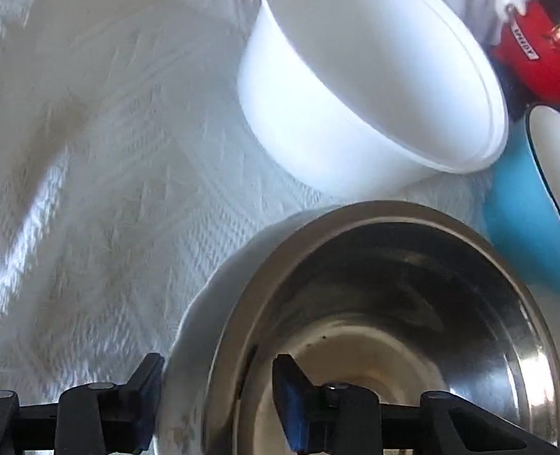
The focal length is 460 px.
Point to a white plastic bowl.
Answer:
(365, 82)

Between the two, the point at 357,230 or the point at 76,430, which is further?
the point at 357,230

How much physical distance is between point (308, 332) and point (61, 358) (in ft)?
0.302

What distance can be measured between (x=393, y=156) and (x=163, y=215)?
99 millimetres

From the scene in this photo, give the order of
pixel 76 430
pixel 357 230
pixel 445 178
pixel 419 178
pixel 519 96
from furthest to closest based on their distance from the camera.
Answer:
pixel 519 96, pixel 445 178, pixel 419 178, pixel 357 230, pixel 76 430

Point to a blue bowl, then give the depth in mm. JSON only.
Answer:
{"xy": [555, 212], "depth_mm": 220}

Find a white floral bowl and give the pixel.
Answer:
(183,402)

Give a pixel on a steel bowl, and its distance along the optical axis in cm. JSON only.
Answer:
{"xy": [389, 341], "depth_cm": 18.4}

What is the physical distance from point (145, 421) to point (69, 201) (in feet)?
0.322

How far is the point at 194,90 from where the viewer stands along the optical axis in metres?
0.229

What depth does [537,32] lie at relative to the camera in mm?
312

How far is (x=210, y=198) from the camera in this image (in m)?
0.210

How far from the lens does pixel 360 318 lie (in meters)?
0.180

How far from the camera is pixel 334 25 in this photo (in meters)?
0.233

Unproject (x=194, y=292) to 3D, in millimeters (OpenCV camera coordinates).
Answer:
(-34, 26, 184)

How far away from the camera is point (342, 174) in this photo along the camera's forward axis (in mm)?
207

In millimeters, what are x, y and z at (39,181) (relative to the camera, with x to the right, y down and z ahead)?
(-87, -18, 151)

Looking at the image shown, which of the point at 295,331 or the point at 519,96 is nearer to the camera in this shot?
the point at 295,331

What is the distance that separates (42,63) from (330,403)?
164mm

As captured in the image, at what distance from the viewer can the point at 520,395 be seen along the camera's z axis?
0.171 m

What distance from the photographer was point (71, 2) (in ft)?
0.563
